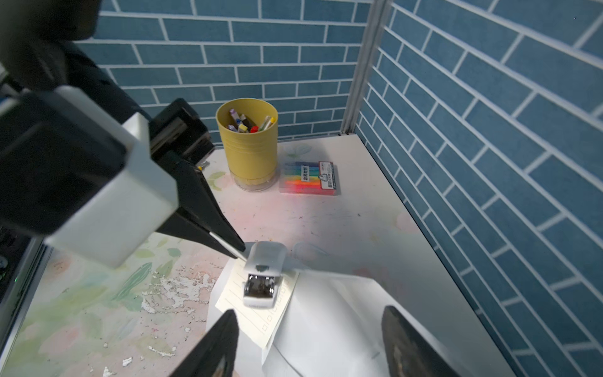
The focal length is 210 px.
The Euclidean distance from the gripper fingertips to the yellow round pen cup is 35.9 cm.
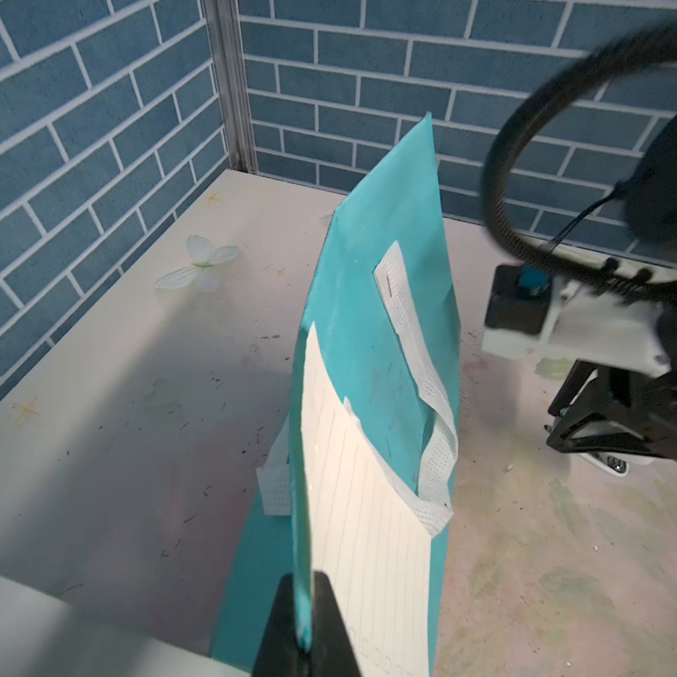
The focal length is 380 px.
The Euclidean distance from the gripper fingertips to the teal bag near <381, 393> is 9.8 cm.
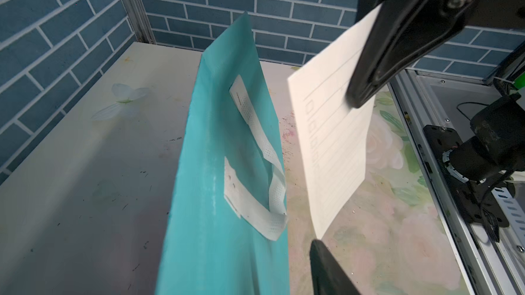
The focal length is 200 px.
The Euclidean distance from the gripper fingertips to the lined cream receipt is 6.4 cm.
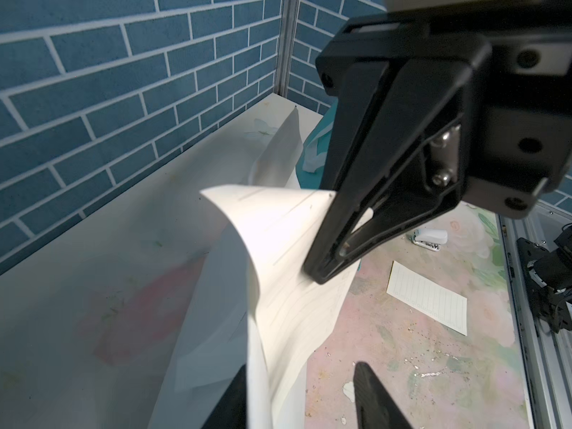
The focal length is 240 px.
The Euclidean distance from the gripper fingertips to the lined cream receipt near <275, 216> is 5.8 cm.
